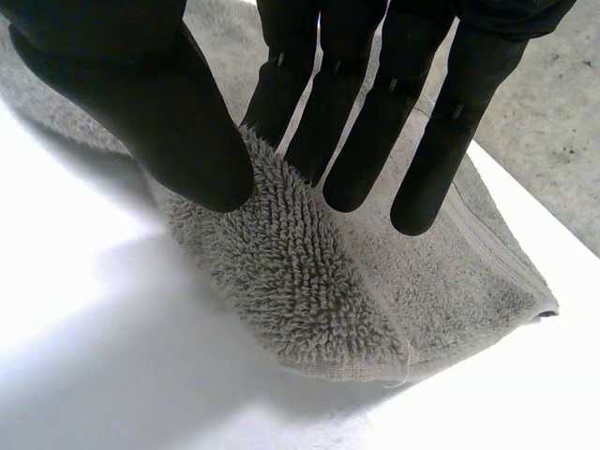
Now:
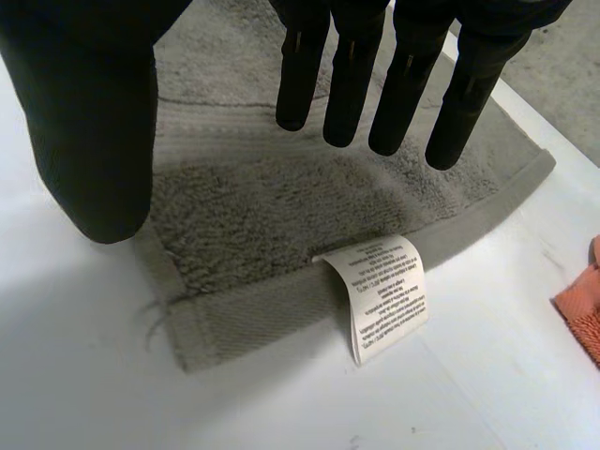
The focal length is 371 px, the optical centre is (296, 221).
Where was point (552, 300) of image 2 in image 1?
out of view
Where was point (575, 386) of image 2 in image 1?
out of view
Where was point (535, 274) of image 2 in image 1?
out of view
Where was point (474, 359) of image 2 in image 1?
out of view
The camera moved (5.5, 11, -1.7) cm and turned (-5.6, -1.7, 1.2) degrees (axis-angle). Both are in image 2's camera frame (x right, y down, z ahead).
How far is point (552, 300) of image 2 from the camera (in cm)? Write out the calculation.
Same point in image 1: out of view, so can't triangulate
Depth: about 20.9 cm
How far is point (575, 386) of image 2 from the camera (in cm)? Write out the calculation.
Same point in image 1: out of view, so can't triangulate
Depth: about 17.3 cm
